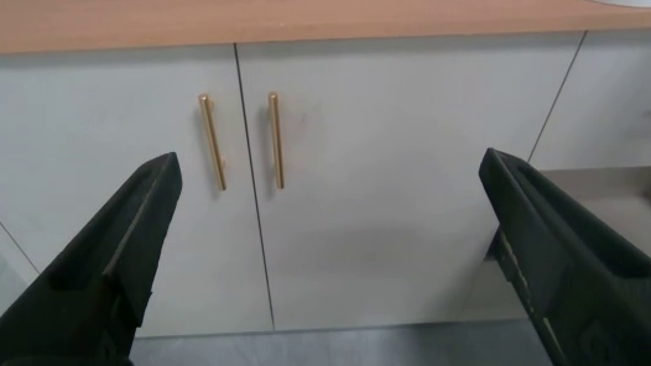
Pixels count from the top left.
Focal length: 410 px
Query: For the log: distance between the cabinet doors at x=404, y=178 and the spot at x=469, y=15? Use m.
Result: 0.234
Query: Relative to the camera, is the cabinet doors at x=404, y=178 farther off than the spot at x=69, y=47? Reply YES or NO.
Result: YES.
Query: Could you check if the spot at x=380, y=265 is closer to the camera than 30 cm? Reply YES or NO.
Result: NO.
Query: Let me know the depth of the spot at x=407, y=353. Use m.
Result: 0.946
